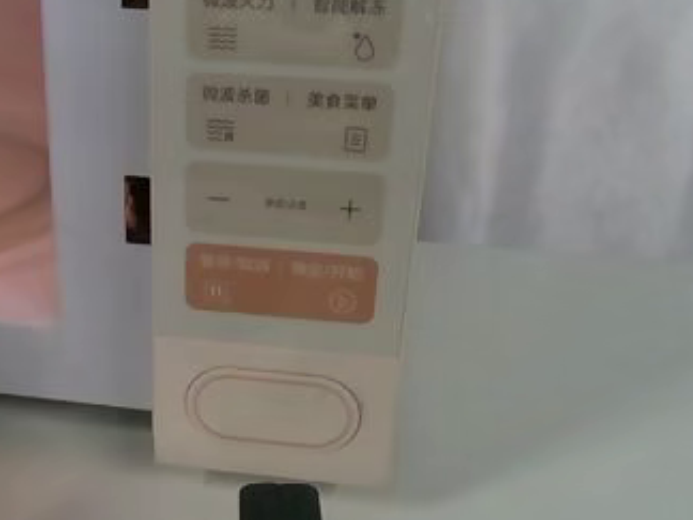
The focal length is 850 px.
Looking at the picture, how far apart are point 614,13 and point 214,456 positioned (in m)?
0.401

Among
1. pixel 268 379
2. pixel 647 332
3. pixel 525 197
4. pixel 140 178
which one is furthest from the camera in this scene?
pixel 525 197

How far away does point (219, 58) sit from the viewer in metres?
0.231

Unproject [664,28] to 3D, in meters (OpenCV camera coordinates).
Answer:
(0.198, -0.146, 0.550)

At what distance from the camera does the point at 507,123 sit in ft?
1.891

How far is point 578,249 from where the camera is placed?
61.2cm

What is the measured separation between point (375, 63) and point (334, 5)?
0.019 meters

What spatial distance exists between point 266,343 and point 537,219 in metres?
0.373

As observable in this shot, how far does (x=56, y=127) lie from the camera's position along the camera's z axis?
0.244 meters

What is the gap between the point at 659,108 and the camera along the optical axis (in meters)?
0.571

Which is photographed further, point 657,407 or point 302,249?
point 657,407

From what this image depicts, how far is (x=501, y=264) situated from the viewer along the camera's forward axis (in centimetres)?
49.8

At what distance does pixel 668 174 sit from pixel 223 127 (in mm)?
429

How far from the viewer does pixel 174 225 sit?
0.252m

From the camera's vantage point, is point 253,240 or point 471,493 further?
point 471,493

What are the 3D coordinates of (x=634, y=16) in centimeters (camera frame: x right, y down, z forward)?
(17.9, -15.4, 54.7)

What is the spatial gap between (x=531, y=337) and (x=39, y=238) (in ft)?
0.786

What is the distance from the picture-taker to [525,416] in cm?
36.7

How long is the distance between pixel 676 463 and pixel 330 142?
205mm

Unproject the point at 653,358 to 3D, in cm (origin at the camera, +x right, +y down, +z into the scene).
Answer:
(14.3, 4.6, 42.2)

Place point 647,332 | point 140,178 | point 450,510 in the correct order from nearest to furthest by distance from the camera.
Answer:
point 140,178 → point 450,510 → point 647,332

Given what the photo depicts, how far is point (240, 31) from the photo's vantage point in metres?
0.228

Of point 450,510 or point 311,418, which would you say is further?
point 450,510
